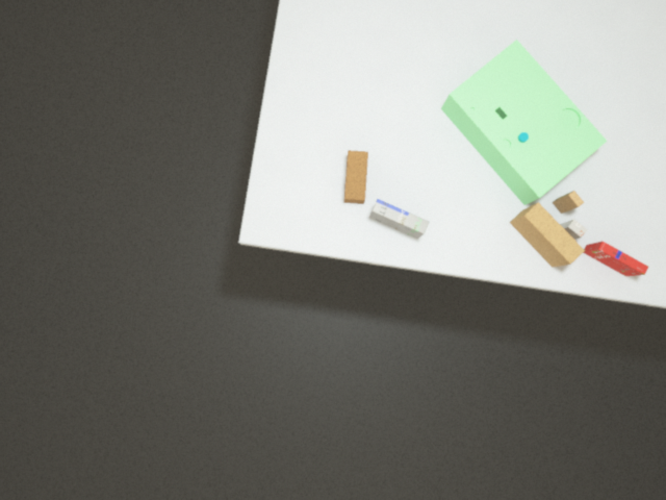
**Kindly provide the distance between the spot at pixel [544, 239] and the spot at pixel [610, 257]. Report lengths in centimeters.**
11.6

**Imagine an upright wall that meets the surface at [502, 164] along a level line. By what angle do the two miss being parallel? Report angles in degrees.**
1

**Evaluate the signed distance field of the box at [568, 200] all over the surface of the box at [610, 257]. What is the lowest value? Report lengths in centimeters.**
6.6

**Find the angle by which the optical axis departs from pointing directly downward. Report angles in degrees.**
6

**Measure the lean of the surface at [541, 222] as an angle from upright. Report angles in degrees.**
89

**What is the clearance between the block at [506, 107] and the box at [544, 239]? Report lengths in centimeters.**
0.9

